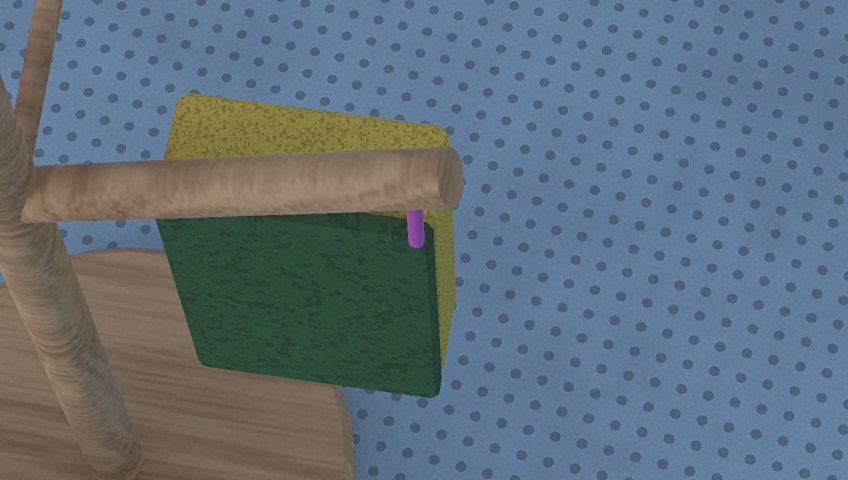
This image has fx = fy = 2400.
**Is the sponge seen at (311, 265) nearer the camera than pixel (177, 16), or is it the reverse?
[1] pixel (177, 16)
[2] the sponge seen at (311, 265)**
[2]

**Where along the depth axis is pixel (833, 403), counting from the camera?
[1] 134 cm
[2] 447 cm
[3] 245 cm
[4] 73 cm**
[4]

**I want to know how far pixel (799, 44) is from the camera.
[1] 44 cm
[2] 79 cm**
[2]

**I need the actual distance from the sponge seen at (311, 265) to pixel (177, 16), not the on-screen one.
[1] 47 cm
[2] 26 cm
[3] 85 cm**
[2]

**Which object has the greater depth, pixel (351, 474) or pixel (4, 253)?
[1] pixel (4, 253)
[2] pixel (351, 474)**
[2]

**Calculate the distance from pixel (833, 403) to pixel (4, 253).
[1] 9 cm
[2] 16 cm
[3] 29 cm
[4] 52 cm**
[3]

**What is the distance between the camera and pixel (307, 458)?
[1] 72 cm
[2] 29 cm
[3] 112 cm
[4] 46 cm**
[1]

